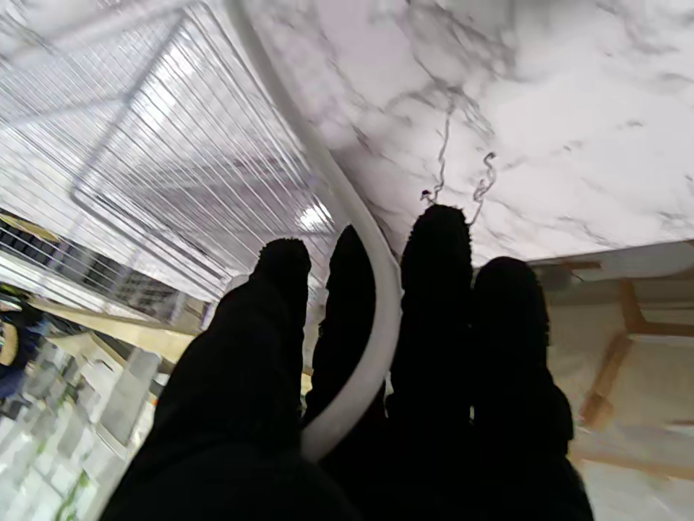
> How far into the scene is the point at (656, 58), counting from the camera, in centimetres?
21.6
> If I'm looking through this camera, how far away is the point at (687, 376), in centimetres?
47.8
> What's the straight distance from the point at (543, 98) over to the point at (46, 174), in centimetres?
63.7
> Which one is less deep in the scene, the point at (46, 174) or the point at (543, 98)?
point at (543, 98)
